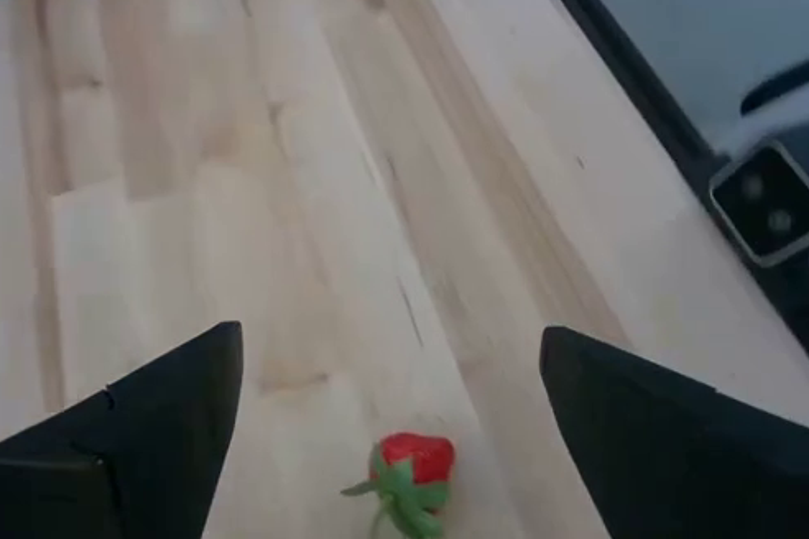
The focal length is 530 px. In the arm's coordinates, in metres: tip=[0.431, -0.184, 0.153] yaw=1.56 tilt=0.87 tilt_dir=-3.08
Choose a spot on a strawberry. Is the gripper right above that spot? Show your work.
Strawberry: at (406, 472)
Going straight down, the gripper lands at: (395, 443)
Offset right in the picture ≈ 0.004 m
Offset up in the picture ≈ -0.011 m
Picture right, in the arm's axes = (cos(yaw), sin(yaw)) = (cos(1.56), sin(1.56)) = (0.011, 1.000)
Picture up, in the arm's axes = (-sin(yaw), cos(yaw)) = (-1.000, 0.011)
Move = offset right × picture right + offset up × picture up = 0.004 × (0.011, 1.000) + (-0.011) × (-1.000, 0.011) = (0.011, 0.004) m
New position = tip + move = (0.431, -0.184) + (0.011, 0.004) = (0.442, -0.180) m
Distance to move = √(0.011² + 0.004²) = 0.012 m
Lined up (within 0.02 m)? 0.012 < 0.02, so yes
